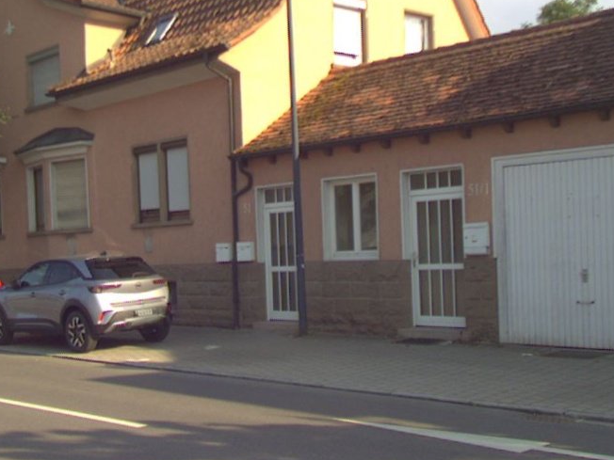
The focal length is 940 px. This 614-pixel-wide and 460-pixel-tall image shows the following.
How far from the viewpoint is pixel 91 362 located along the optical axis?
13.9 metres

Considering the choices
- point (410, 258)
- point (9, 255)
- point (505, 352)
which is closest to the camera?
point (505, 352)

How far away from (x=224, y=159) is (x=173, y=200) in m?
1.74

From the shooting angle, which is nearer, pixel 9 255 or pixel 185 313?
pixel 185 313

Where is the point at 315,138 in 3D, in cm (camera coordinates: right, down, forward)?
(9, -145, 1555)

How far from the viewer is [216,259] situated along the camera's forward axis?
56.8 ft

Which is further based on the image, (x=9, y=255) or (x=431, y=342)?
(x=9, y=255)

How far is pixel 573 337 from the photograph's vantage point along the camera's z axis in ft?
41.9

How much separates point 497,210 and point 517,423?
5.38m

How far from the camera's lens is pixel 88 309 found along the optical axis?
14.5 metres

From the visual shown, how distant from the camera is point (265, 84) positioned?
17432 mm

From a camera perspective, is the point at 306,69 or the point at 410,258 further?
the point at 306,69

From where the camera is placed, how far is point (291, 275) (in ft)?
54.4

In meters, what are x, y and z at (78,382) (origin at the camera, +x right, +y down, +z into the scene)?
(-2.88, 1.87, 11.56)

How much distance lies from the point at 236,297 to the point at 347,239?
7.44 ft

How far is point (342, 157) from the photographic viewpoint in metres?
15.4

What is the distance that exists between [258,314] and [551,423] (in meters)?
8.69

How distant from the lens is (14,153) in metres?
22.2

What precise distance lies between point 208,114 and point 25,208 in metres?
6.86

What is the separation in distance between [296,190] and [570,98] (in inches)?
179

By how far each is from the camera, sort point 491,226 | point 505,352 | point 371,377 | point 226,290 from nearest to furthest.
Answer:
point 371,377, point 505,352, point 491,226, point 226,290

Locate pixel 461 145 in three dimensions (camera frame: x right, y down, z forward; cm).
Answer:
(217, -117, 1387)

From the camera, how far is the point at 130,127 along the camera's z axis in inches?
754
